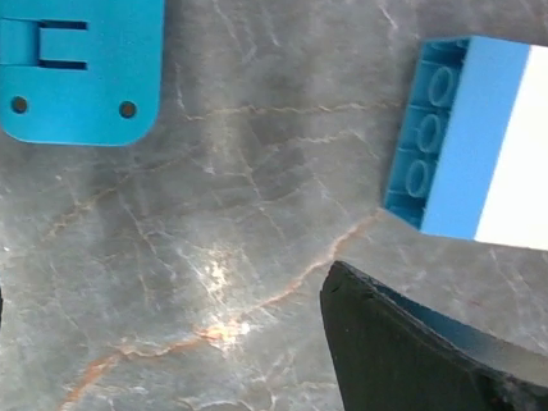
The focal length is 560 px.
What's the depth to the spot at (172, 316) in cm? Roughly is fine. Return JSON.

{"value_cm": 22}

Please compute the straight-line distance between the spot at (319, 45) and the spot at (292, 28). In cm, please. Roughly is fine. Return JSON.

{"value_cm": 1}

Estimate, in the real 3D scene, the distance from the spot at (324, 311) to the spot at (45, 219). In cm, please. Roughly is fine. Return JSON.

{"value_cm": 11}

